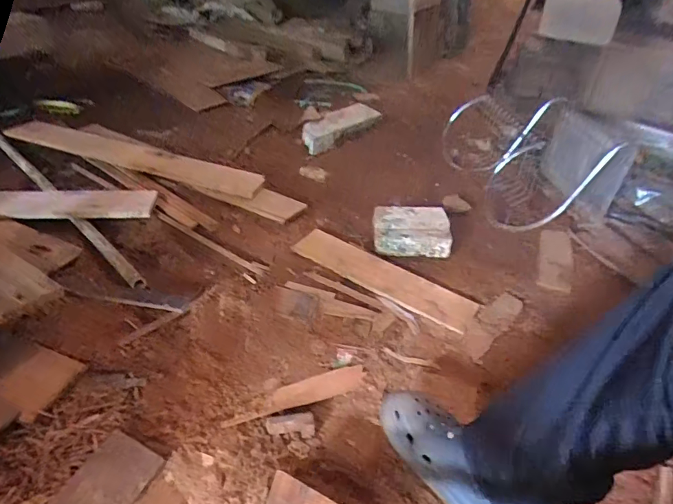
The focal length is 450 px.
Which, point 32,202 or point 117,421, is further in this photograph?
point 32,202

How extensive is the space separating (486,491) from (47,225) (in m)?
1.004

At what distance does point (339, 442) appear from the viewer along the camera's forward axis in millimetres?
686

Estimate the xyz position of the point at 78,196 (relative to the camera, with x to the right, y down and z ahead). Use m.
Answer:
(-0.617, -0.134, 1.067)

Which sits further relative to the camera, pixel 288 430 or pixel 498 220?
pixel 498 220

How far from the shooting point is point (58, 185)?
1.186m

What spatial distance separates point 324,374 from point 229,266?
34.1 cm

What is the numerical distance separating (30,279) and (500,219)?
3.452 feet

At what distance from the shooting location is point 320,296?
907 mm

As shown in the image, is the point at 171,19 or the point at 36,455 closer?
the point at 36,455

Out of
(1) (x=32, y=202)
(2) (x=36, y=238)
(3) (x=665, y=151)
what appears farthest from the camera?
(3) (x=665, y=151)

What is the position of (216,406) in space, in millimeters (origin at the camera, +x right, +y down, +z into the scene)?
(-187, 241, 705)

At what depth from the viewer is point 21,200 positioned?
1.061m

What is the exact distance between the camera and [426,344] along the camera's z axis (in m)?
0.841

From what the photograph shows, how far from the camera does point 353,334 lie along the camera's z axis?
83.8 centimetres

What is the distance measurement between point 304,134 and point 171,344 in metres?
0.907

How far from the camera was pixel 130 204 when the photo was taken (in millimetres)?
1042

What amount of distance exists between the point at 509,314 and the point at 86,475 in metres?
0.766

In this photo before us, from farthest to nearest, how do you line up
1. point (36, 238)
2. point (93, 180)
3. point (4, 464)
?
point (93, 180), point (36, 238), point (4, 464)

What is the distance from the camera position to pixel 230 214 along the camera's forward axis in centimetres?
109.9

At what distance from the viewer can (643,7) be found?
1.467 metres

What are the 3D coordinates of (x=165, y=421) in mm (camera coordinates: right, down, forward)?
(-255, 253, 672)

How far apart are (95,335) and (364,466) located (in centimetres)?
50.9
